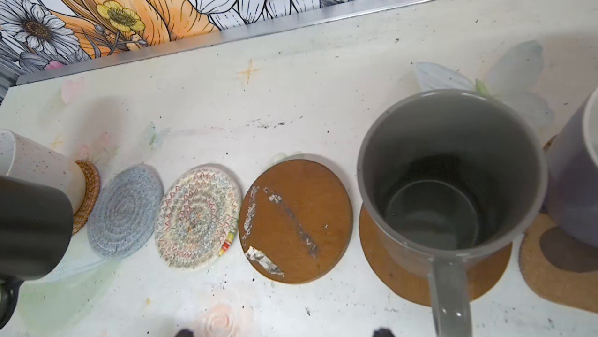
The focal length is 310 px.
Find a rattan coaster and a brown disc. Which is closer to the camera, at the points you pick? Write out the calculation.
Rattan coaster: pixel (198, 210), depth ≈ 33.7 cm
Brown disc: pixel (295, 221), depth ≈ 28.8 cm
Depths: 28.8 < 33.7
Closer: brown disc
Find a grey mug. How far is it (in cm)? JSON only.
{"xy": [483, 176], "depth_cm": 20.2}
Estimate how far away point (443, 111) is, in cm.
17.3
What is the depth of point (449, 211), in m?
0.244
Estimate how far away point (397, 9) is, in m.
0.349
